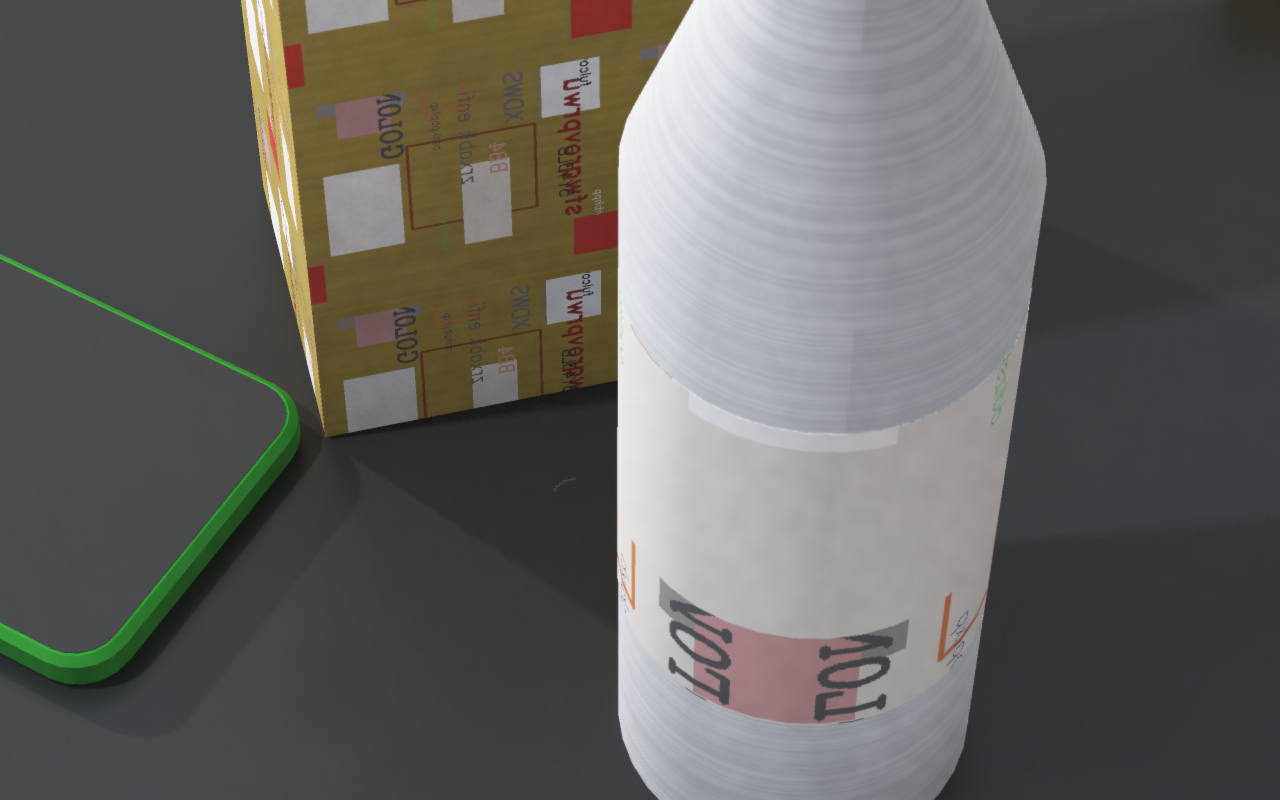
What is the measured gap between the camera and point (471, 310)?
24.01 inches

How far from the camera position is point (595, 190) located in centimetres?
59.3

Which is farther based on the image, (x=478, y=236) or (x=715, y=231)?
(x=478, y=236)

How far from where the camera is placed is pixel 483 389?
628 millimetres

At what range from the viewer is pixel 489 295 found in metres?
0.608

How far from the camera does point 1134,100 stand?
0.681 metres

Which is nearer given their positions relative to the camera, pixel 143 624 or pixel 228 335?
pixel 143 624

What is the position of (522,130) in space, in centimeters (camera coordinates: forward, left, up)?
(57.7, 2.0, 4.5)

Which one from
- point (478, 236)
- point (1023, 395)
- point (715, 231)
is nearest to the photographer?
point (715, 231)

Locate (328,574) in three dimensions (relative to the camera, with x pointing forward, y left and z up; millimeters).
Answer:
(610, 55, -31)

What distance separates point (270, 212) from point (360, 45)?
0.367 ft

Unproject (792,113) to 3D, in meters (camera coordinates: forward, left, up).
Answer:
(0.450, -0.020, 0.037)

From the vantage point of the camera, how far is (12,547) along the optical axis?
0.603m

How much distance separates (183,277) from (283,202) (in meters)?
0.043

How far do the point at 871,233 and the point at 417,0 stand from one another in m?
0.118

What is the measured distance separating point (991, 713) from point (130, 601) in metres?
0.149

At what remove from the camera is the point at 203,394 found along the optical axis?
0.624 metres

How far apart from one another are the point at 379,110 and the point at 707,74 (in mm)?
119

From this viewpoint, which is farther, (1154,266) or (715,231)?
(1154,266)

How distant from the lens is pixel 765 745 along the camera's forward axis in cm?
54.9

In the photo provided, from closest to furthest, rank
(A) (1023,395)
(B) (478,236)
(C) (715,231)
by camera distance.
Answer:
1. (C) (715,231)
2. (B) (478,236)
3. (A) (1023,395)

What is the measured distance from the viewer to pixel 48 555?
1.974 feet

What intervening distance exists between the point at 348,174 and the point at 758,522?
11.2 centimetres
